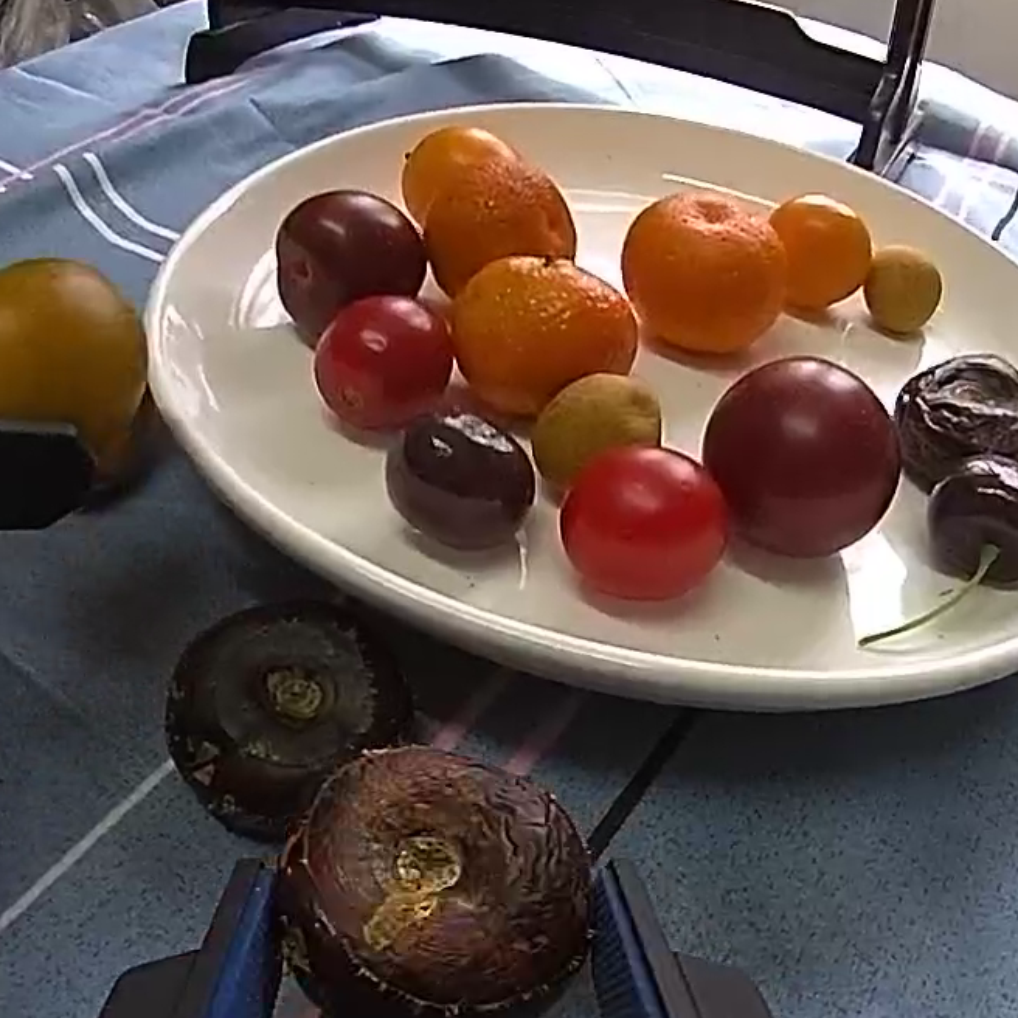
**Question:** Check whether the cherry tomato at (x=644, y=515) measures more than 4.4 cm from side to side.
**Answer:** No.

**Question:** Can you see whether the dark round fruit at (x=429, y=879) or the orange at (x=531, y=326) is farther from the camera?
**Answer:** The orange.

